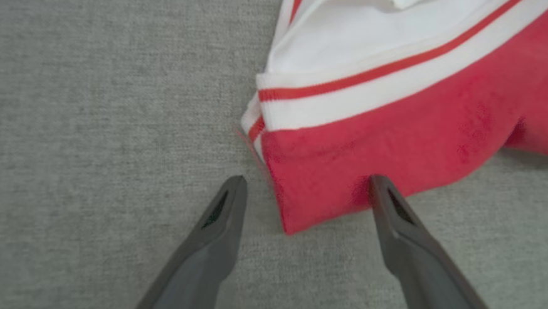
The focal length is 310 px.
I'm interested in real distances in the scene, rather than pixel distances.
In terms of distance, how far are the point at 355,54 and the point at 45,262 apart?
121 millimetres

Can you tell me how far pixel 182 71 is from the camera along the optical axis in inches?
4.66

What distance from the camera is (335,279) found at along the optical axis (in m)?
0.11

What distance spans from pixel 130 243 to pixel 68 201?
0.93 inches

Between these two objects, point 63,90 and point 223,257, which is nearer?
point 223,257

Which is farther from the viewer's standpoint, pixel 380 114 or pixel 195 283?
pixel 380 114

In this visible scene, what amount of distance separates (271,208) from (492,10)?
0.409 ft

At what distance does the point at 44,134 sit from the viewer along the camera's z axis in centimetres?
10.8

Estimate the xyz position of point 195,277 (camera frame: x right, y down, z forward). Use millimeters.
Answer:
(-17, 28, 71)

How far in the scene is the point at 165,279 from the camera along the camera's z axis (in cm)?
6.9

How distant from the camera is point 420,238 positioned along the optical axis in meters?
0.07

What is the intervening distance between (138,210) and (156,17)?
0.238 feet

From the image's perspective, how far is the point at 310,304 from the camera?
0.10 meters

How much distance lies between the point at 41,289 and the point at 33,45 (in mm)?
82

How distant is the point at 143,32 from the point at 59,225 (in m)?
0.07

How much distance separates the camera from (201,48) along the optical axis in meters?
0.12

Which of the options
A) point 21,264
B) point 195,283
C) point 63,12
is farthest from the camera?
point 63,12

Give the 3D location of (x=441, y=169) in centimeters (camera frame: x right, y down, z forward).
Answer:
(6.5, 0.6, 11.2)

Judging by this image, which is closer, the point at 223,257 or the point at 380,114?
the point at 223,257

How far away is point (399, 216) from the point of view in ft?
0.27

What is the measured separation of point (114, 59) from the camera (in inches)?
4.62

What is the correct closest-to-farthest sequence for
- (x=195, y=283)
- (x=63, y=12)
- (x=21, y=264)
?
(x=195, y=283) < (x=21, y=264) < (x=63, y=12)

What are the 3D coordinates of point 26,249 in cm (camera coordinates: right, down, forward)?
(-7.4, 2.9, 9.9)
